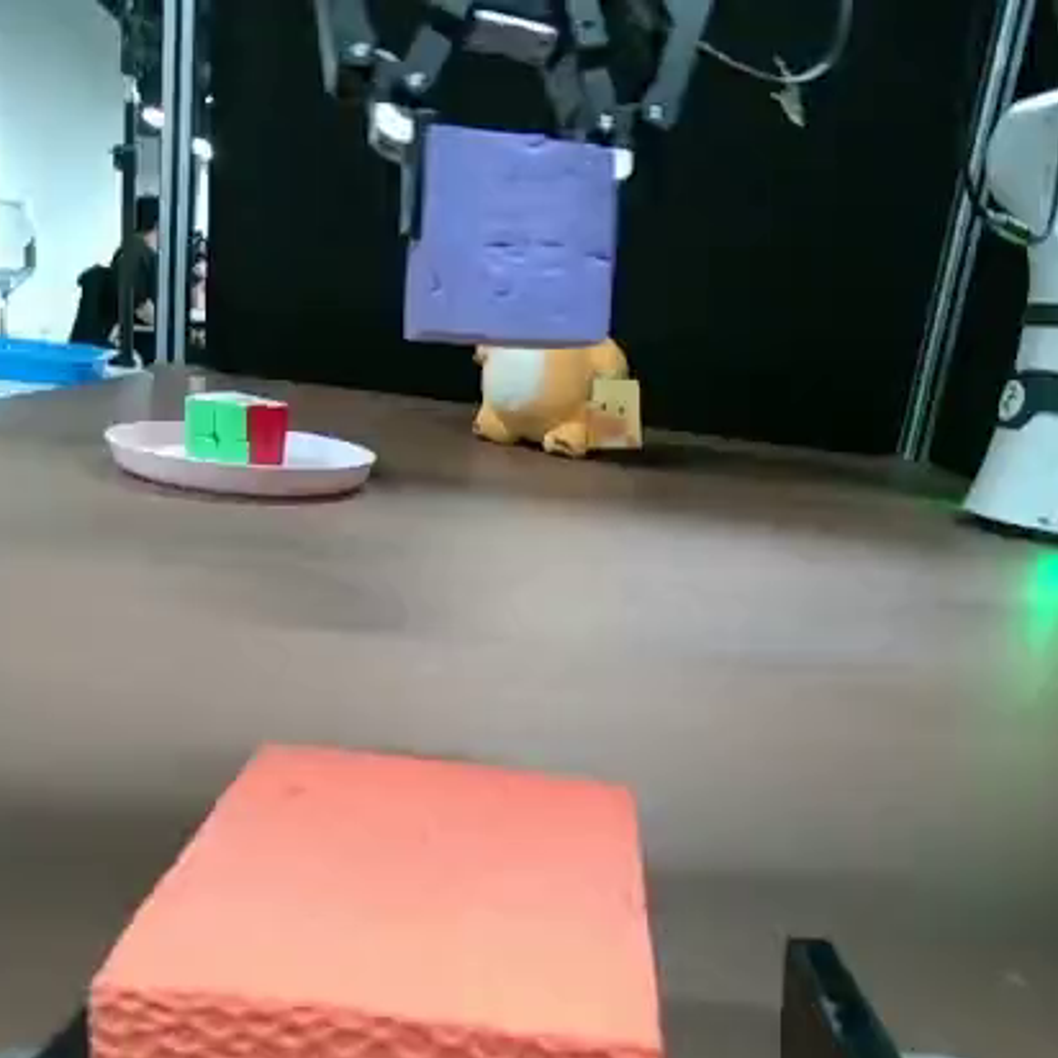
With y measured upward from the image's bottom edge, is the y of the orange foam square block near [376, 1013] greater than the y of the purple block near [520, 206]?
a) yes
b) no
b) no
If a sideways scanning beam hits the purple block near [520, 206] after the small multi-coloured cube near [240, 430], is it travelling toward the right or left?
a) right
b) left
a) right
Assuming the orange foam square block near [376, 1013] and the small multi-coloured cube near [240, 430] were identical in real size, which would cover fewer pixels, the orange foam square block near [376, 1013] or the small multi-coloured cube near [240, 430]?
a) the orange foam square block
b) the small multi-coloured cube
b) the small multi-coloured cube
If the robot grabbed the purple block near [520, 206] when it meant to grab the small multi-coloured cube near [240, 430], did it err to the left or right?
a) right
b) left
a) right
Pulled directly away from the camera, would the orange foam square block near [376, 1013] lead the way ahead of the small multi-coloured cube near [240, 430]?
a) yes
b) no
b) no
